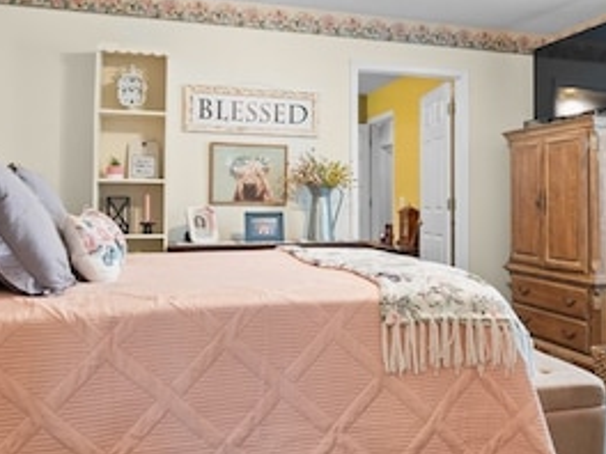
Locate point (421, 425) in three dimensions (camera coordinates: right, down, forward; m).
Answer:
(0.32, 0.52, 1.68)

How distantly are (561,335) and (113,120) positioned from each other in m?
3.31

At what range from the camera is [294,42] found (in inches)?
182

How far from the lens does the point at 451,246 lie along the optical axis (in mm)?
5065

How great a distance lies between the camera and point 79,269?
1998mm

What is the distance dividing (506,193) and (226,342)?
12.9 feet

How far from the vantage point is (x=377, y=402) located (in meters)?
1.66

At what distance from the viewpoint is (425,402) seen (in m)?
1.68

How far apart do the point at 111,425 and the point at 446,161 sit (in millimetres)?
4088

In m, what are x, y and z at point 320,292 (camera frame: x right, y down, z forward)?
(0.06, 0.17, 1.74)

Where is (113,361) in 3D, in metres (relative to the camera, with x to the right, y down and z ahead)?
(-0.42, 0.30, 1.54)

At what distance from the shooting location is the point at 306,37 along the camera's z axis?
4.64 metres

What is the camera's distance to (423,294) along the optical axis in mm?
1732

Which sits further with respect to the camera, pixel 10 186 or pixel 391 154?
pixel 391 154

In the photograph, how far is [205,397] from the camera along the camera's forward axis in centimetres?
157

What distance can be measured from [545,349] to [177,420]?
11.0ft

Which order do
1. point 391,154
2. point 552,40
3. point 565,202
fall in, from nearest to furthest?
point 565,202 → point 552,40 → point 391,154

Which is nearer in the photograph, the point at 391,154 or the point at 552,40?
the point at 552,40

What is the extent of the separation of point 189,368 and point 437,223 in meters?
4.06

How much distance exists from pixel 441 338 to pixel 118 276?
1.05 m

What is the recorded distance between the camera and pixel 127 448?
5.04 ft

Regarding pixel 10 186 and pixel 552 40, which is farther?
pixel 552 40

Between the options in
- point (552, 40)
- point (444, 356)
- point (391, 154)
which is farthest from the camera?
point (391, 154)
